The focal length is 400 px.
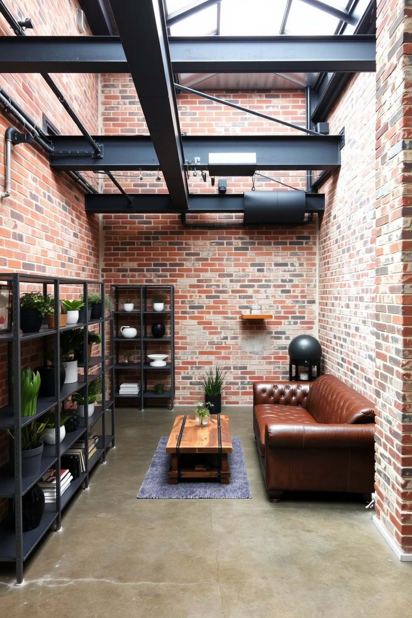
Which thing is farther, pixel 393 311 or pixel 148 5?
pixel 393 311

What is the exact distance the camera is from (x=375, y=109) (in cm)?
354

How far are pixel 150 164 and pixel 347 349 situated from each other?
2984mm

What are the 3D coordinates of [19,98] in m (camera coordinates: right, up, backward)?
(-1.55, 1.76, -3.30)

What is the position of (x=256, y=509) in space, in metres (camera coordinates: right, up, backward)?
(0.40, -1.60, -3.15)

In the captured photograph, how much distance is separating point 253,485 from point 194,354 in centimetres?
284

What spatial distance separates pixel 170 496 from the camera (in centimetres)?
337

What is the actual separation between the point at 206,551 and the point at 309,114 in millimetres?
5693

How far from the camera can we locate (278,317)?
6180 millimetres

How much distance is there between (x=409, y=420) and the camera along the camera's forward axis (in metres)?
2.47

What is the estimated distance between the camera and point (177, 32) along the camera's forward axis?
15.4 feet

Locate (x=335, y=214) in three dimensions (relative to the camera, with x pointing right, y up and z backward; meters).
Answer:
(1.66, 1.21, -5.08)

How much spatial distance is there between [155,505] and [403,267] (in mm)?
2601

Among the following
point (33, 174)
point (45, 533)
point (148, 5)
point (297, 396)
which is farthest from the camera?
point (297, 396)

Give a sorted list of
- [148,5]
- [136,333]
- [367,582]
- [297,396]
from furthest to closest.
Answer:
1. [136,333]
2. [297,396]
3. [367,582]
4. [148,5]

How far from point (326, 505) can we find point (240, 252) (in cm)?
387

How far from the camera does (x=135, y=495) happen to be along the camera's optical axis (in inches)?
134

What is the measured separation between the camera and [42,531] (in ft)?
8.54

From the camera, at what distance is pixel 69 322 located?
3.38 m

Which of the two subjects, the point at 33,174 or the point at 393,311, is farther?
the point at 33,174

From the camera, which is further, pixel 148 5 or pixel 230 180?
pixel 230 180

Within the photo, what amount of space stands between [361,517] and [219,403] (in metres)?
3.01

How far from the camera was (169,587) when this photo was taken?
2283 mm
